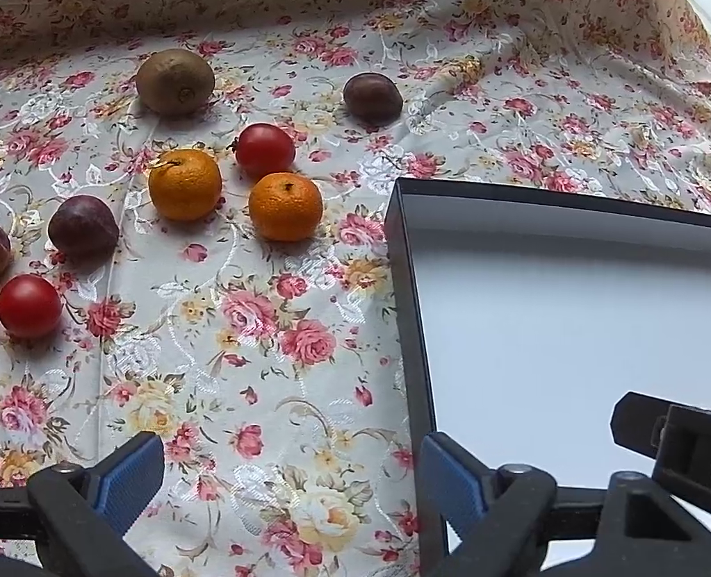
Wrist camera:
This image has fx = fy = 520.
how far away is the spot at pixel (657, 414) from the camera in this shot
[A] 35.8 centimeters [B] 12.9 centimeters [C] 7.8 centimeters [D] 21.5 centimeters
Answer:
[B]
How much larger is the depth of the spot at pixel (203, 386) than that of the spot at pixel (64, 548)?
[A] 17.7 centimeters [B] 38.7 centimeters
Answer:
[A]
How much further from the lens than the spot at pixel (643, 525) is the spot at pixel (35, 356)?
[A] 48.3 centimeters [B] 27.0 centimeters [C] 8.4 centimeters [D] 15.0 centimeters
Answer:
[D]
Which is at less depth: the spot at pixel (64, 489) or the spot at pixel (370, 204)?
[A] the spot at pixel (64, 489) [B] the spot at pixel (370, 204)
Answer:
[A]
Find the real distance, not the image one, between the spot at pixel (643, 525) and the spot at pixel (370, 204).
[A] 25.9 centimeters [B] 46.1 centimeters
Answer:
[A]
